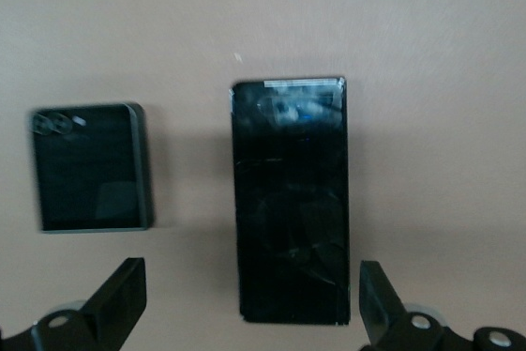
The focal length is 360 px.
in this photo, which way does the long phone at (290, 202) have to slide to end up at the small phone at (91, 169): right or left?
left
From this view, does the long phone at (290, 202) appear wider than 10 centimeters?
No
Is the width of the small phone at (91, 169) larger than 10 centimeters?
No
